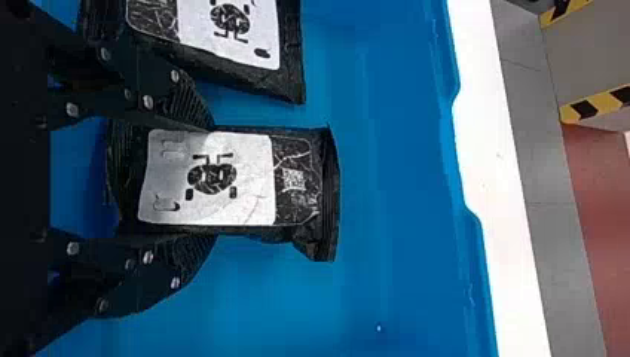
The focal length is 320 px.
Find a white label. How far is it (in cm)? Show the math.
Pixel: (208, 186)
Edge pixels: (206, 225), (210, 135)
Apparent size = √((210 − 206)² + (225 − 135)²) = 90 px
Physical size ≈ 4.7 cm
Depth = focal length × physical size ÷ apparent size = 320 × 4.7 ÷ 90 = 16.7 cm
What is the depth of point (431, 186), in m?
0.22
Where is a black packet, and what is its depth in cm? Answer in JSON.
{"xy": [231, 40], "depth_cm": 19.9}
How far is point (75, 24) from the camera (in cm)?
15.7
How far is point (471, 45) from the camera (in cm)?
36.4
